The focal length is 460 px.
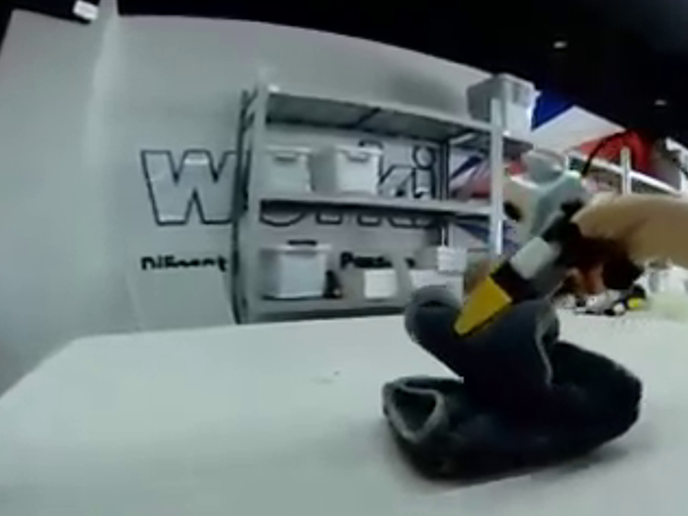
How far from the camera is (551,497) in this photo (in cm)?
24.3

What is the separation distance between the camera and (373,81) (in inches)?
126.32

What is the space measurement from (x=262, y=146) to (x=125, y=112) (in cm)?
86.3

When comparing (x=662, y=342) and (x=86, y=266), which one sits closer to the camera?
(x=662, y=342)

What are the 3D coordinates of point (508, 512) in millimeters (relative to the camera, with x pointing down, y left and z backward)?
(152, -94, -231)

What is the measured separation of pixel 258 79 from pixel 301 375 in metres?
2.522

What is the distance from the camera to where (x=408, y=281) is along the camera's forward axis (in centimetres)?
264.2

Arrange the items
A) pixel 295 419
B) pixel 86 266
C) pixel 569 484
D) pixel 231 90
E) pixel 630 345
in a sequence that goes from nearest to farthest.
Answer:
pixel 569 484 → pixel 295 419 → pixel 630 345 → pixel 86 266 → pixel 231 90

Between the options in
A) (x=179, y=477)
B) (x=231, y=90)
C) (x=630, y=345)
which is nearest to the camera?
(x=179, y=477)

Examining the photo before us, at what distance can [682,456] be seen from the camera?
269 mm

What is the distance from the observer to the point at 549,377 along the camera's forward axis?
31.3 centimetres

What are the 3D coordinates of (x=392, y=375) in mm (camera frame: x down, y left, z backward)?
(157, -64, -602)

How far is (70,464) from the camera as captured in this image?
30.7 centimetres

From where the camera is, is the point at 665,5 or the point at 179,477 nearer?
the point at 179,477

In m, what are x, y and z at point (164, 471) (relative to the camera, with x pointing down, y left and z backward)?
(0.151, 0.146, -0.307)

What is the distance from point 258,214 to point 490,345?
2.332 metres

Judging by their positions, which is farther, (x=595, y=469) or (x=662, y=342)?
(x=662, y=342)

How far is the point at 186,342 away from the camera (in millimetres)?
921

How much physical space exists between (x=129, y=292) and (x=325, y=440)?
89.16 inches

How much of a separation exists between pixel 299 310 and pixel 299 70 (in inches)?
63.37

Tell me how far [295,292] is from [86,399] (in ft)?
6.451

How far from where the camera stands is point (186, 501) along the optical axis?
0.856 feet

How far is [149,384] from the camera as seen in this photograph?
1.885 ft
